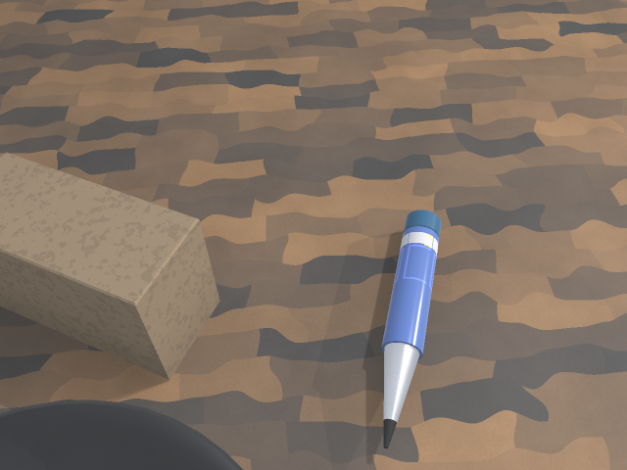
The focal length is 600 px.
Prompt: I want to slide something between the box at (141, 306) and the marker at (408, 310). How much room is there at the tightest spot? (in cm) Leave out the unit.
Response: 8.4

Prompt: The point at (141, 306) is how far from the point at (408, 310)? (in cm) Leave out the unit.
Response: 11.9

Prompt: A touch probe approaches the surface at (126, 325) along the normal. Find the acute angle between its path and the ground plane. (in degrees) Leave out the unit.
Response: 0

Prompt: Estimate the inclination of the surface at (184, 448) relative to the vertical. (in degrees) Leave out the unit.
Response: 14

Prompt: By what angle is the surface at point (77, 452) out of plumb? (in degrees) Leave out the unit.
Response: 27

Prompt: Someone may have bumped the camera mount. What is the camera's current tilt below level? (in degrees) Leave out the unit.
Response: 51

